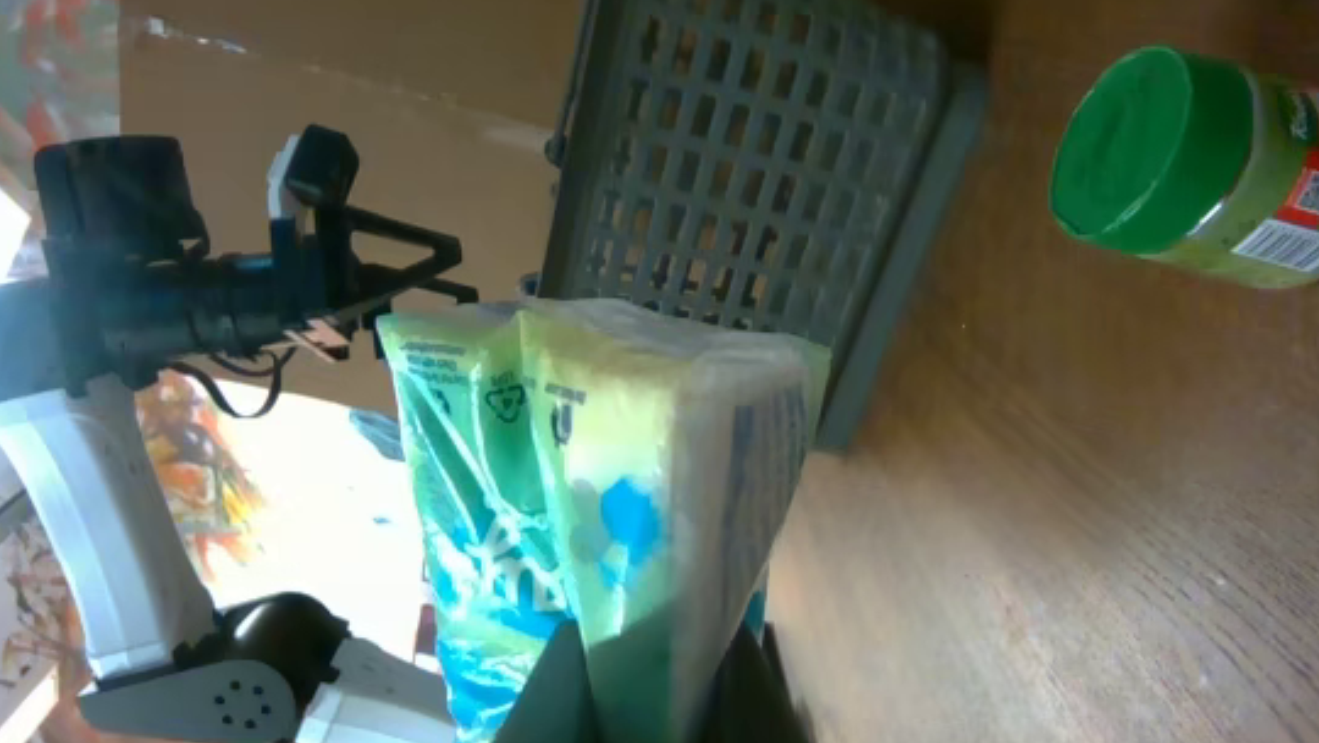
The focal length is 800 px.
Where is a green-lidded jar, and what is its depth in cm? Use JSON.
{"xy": [1229, 172], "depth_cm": 24.5}
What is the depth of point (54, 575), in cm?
296.6
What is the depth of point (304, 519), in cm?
296.8
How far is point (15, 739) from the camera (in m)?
3.074
